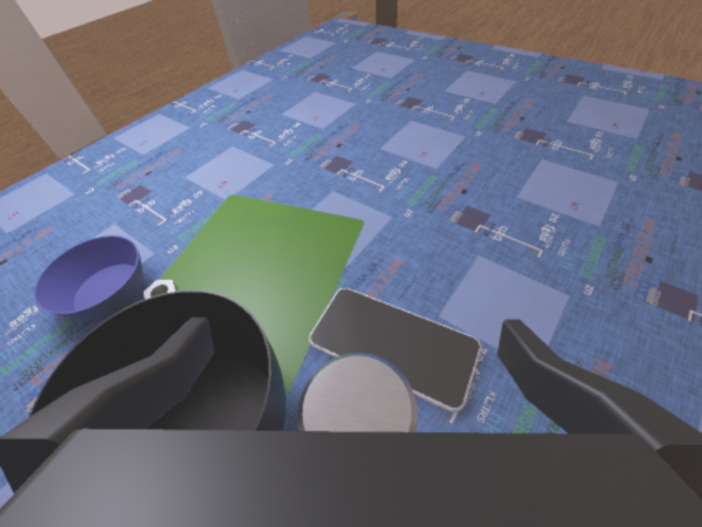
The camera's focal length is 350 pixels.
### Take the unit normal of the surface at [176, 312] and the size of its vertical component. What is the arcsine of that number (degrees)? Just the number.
2

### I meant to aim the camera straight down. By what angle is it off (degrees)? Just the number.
39

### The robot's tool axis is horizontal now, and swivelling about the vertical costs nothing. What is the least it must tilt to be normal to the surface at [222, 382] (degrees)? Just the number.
90

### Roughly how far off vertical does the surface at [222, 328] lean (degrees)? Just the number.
8

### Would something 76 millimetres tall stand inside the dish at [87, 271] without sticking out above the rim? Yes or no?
No.

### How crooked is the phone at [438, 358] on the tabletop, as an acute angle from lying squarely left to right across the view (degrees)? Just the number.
27

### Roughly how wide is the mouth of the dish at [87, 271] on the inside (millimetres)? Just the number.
107

